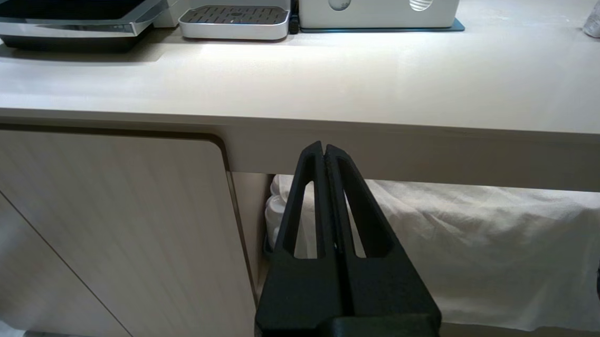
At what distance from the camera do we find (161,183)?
1.699ft

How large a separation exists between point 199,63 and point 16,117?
26.3 cm

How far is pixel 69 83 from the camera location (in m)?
0.494

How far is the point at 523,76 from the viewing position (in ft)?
1.639

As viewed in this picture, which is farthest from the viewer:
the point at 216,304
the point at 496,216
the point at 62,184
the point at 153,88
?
the point at 216,304

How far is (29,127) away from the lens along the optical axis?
47.6cm

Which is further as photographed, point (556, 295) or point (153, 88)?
point (556, 295)

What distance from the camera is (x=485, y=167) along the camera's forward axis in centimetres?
44.8

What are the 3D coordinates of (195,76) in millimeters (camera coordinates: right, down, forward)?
(-155, -137, 507)

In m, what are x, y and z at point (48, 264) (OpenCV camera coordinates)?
(-0.562, 0.214, 0.751)

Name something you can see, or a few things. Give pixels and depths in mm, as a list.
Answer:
- cabinet [88,229]: 631 mm

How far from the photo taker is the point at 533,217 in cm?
69.9

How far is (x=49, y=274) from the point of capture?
78.6 cm

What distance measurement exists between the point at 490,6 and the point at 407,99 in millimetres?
450

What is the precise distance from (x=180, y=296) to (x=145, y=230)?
26.1 cm

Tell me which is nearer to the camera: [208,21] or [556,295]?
[208,21]

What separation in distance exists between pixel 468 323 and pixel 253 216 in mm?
529

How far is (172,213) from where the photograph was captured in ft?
1.861
